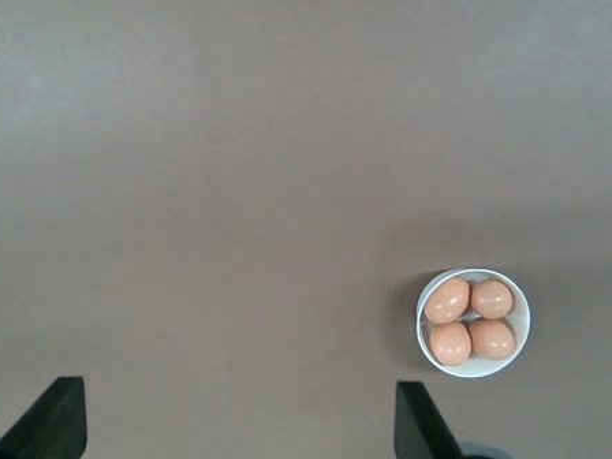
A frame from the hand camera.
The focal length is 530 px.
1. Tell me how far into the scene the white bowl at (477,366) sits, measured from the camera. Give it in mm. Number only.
560
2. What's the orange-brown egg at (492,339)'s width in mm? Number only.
42
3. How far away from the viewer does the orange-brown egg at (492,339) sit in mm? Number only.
546
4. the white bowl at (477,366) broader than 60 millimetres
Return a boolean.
true
